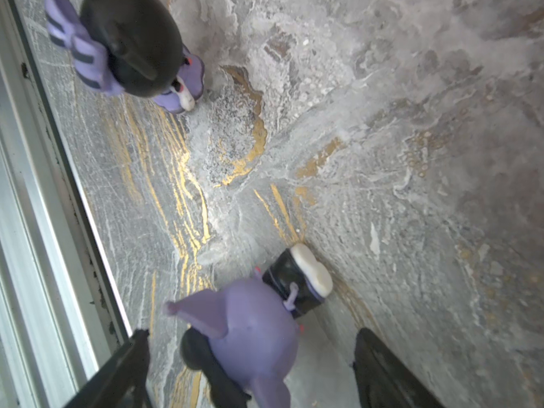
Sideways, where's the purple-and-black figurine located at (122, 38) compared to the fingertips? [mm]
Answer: Left by 41 millimetres.
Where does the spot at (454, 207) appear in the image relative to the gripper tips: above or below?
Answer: Above.
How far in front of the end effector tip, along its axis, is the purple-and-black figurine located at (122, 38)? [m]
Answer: About 0.030 metres.
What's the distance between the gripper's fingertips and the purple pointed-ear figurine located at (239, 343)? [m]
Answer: About 0.012 metres.
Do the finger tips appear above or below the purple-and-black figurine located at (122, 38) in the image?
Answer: Below.
